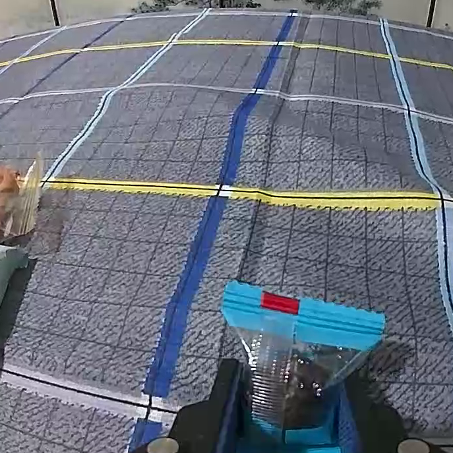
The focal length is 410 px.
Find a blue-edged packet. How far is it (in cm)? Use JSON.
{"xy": [301, 345], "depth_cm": 10.3}
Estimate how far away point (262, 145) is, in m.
0.212
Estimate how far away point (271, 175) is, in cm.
19.5
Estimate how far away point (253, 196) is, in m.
0.185
